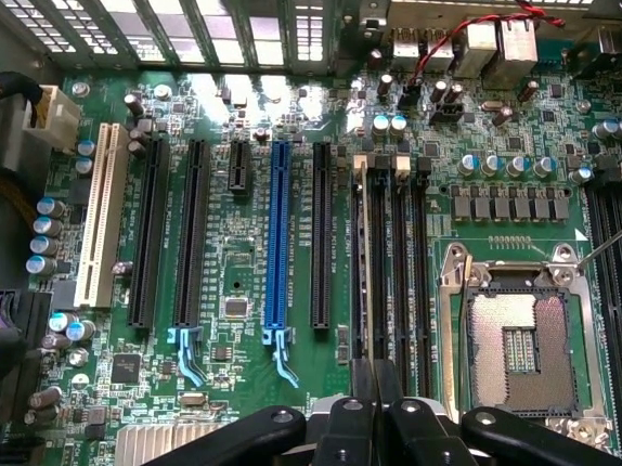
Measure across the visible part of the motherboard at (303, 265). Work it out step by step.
Actual size ≈ 26.1 cm
Edges: (32, 270), (578, 260)
Apparent size = sqrt((578 - 32)^2 + (270 - 260)^2) = 546 px
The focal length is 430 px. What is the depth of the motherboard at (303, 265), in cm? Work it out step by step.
Depth = focal length * actual size / apparent size = 430 * 26.1 / 546 = 20.6 cm
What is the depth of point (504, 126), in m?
0.231
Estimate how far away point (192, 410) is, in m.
0.188
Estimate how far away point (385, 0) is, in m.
0.203
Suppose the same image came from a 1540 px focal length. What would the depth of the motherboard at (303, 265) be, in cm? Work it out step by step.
Depth = focal length * actual size / apparent size = 1540 * 26.1 / 546 = 73.6 cm
